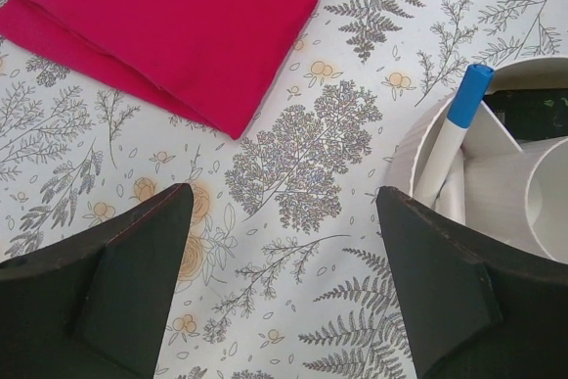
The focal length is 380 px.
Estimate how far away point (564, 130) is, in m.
0.192
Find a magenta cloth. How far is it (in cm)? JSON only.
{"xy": [181, 7], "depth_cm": 28.5}
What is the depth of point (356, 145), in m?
0.290
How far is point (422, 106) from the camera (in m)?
0.289
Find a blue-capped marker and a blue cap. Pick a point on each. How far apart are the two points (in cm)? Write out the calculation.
Blue-capped marker: pixel (463, 109), depth ≈ 19.0 cm
Blue cap: pixel (478, 74), depth ≈ 17.8 cm
Gap across the image ≈ 1.5 cm
Depth gap = 19.0 - 17.8 = 1.2 cm
Total distance = sqrt(gap across the image^2 + depth gap^2) = sqrt(1.5^2 + 1.2^2) = 1.9 cm
